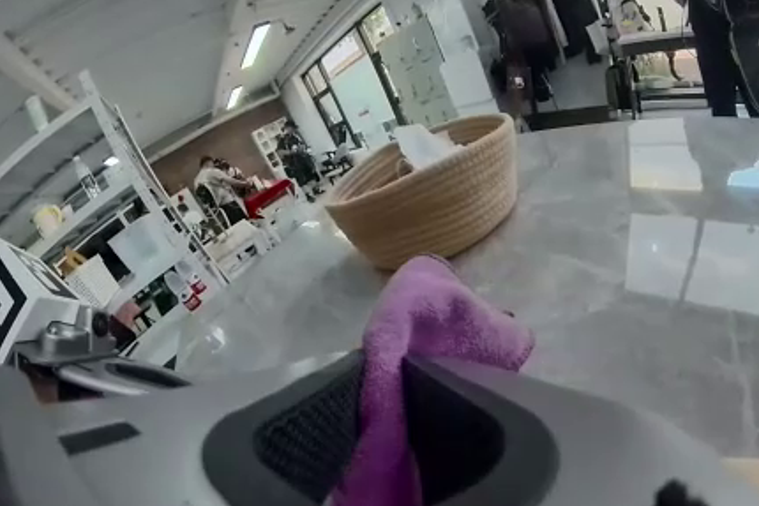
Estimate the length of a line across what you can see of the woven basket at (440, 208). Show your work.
Real size: about 18.1 cm
Opposite edges: (341, 229), (514, 165)
Apparent size = sqrt((514 - 341)^2 + (229 - 165)^2) = 184 px
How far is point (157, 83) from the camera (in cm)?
272.2
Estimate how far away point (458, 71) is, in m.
2.533
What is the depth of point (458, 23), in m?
2.285
